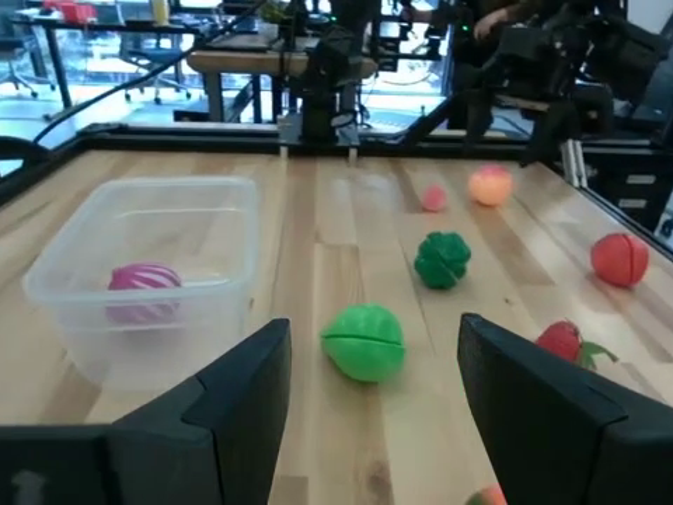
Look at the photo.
In this image, the depth of pixel x=239, y=54 is roughly 1816 mm.
As the crow flies, pixel x=281, y=270 to pixel x=218, y=79 is 1676 mm.
Pixel x=261, y=450 sits 78 mm from the camera.
Pixel x=239, y=54 and pixel x=261, y=450 are 1962 mm apart.
Looking through the camera, pixel x=539, y=406 is about 71 mm away.
How much farther pixel x=281, y=270 is than pixel x=39, y=341 from the camera: 100 mm.
Between pixel x=218, y=79 and pixel x=617, y=204, the one more in the foreground is pixel x=617, y=204.
